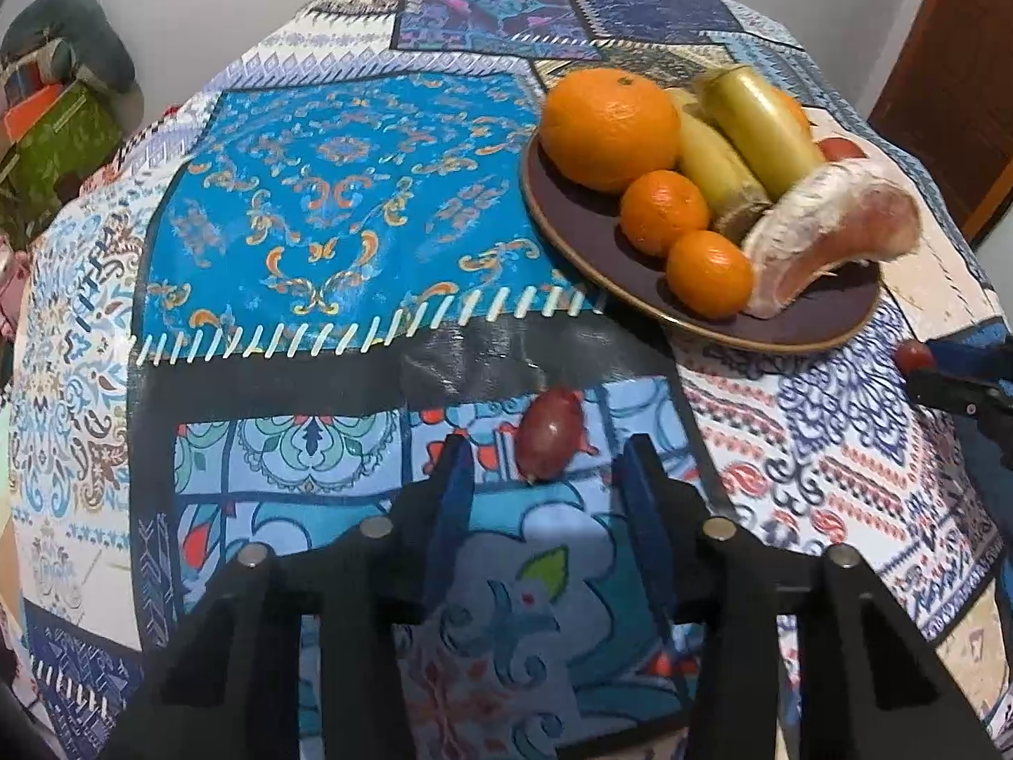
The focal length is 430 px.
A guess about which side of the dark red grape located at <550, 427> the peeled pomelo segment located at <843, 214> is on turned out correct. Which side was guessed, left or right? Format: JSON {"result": "right"}
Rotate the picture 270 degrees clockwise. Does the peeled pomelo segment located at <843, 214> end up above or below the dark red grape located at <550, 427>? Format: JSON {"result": "above"}
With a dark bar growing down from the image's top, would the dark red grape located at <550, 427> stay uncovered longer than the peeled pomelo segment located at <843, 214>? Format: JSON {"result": "yes"}
